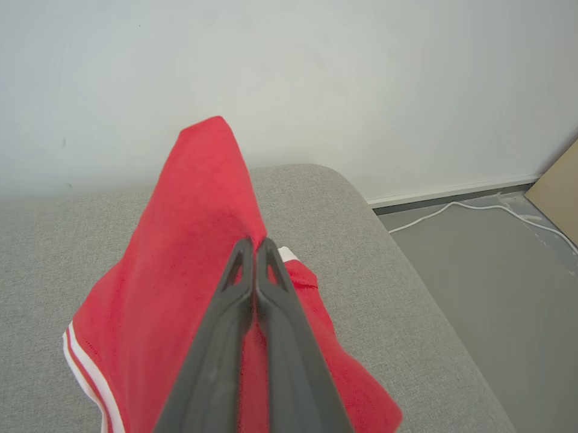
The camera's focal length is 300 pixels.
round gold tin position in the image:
Round gold tin not found.
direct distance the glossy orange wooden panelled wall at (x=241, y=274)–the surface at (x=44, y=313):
No glossy orange wooden panelled wall visible.
camera-to-surface at (x=344, y=64) distance:
50.7 cm.
3D distance between the wall at (x=61, y=78) and the surface at (x=24, y=411):
40.0 cm.
depth of the surface at (x=178, y=17):
37.7 cm.
